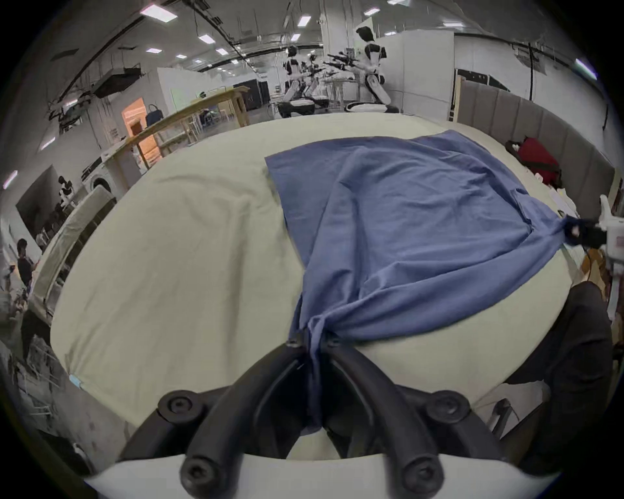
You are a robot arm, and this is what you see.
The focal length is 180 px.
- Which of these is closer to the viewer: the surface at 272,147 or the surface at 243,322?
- The surface at 243,322
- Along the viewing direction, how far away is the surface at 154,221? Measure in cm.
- 29.5 cm
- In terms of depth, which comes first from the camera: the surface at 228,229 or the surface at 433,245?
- The surface at 433,245
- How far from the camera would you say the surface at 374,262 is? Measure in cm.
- 17.0 cm
